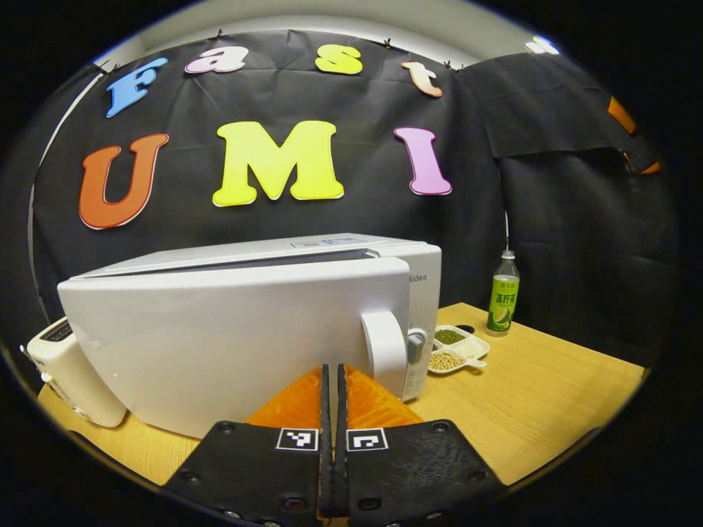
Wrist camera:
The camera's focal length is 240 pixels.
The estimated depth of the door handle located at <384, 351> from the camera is 0.129 metres.
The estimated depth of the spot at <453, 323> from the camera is 0.495 metres.
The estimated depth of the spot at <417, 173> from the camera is 0.645 metres.
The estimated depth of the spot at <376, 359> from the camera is 0.126 metres.
